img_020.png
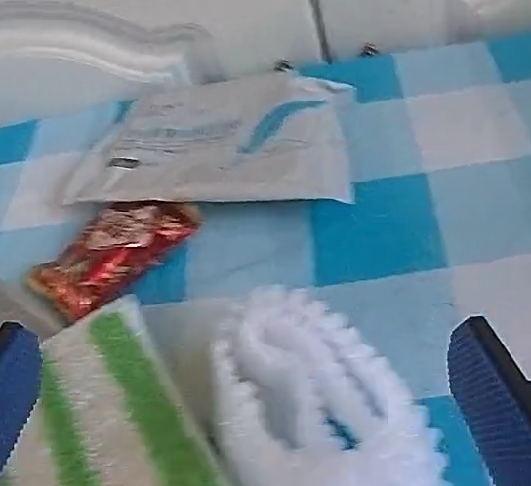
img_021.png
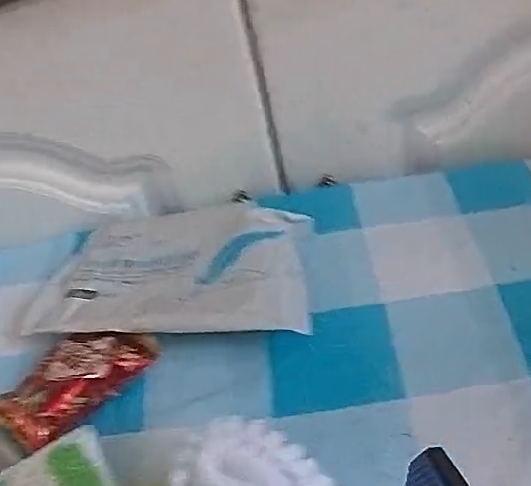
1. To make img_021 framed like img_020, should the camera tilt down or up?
down
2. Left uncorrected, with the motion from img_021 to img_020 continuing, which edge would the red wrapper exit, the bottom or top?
top
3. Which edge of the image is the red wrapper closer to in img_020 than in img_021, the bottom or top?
top
